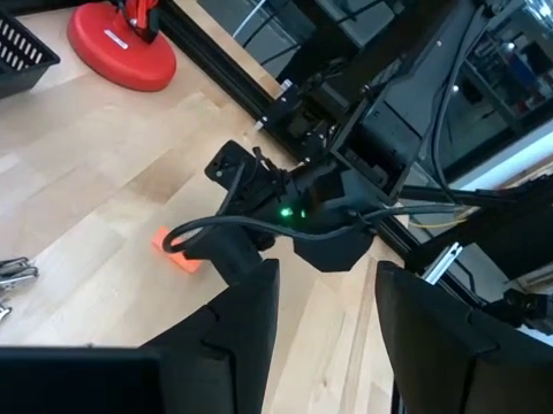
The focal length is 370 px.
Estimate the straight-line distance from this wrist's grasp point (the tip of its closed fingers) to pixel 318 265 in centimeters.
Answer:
20.9

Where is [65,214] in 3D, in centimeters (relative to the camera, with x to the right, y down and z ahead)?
(-21.1, 0.8, 37.9)

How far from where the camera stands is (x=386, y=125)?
0.33 m

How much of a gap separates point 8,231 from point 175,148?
23.3cm

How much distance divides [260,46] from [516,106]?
316.8 cm

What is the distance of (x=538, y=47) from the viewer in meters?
3.05

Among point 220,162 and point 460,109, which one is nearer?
point 220,162

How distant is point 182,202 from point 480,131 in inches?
141.97

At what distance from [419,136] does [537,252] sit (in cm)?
386.0

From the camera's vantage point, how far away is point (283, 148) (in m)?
0.70

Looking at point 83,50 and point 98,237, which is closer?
point 98,237

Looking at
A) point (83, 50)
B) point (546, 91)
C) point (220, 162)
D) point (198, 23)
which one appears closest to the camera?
point (220, 162)

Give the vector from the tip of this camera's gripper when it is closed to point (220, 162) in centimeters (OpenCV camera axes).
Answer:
(-6.8, -6.3, 25.6)

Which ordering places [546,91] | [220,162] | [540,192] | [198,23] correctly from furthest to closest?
[546,91] → [198,23] → [540,192] → [220,162]

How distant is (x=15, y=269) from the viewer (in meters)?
0.32

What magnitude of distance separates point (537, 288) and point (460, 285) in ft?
11.37

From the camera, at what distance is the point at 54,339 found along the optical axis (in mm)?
317

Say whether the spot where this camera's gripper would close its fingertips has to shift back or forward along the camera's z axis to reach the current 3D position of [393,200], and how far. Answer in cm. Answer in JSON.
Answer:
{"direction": "forward", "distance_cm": 22.5}

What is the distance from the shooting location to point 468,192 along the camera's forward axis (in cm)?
64.3

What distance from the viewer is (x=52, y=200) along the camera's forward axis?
1.244 feet

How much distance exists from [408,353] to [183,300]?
0.36 meters

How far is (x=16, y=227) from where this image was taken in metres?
0.35

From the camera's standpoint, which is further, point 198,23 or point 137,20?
point 198,23

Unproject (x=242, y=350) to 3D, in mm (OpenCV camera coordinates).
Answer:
(-6, 24, 63)

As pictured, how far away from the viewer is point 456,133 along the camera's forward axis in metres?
3.49

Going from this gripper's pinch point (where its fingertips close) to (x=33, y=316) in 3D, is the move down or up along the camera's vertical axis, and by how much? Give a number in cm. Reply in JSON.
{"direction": "down", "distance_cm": 7.2}

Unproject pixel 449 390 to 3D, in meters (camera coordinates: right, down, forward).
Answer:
(0.031, 0.033, 0.064)
